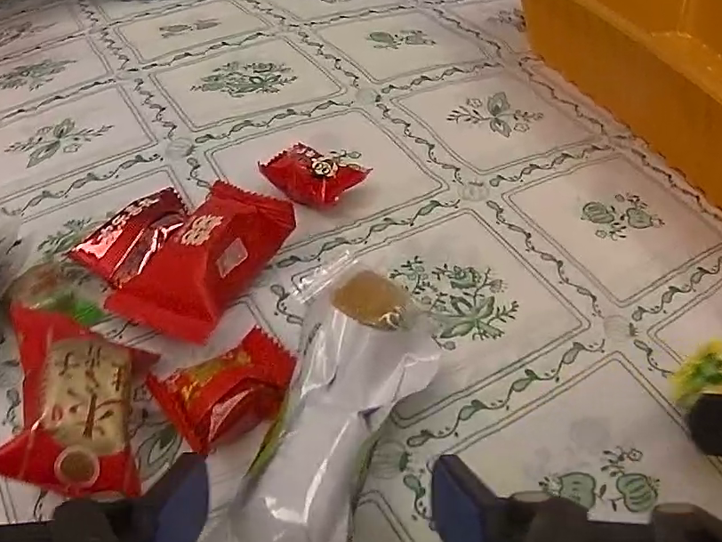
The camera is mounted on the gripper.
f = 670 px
Prompt: Is the small red candy at column 316, row 173 less wide than 0.93 cm? Answer yes or no.
Response: no

Prompt: To get the brown candy at column 369, row 295 to the small red candy at column 316, row 173, which way does it have to go in the frame: down or up?
Response: up

Prompt: The small red candy at column 316, row 173 is fixed in place. Closer to the camera or farther from it: which way does the silver snack bag at column 332, row 447 have to go to reach it?
Response: farther

Prompt: which way does the silver snack bag at column 332, row 447 move in the image to get to the small red candy at column 316, row 173, up or down?
Response: up

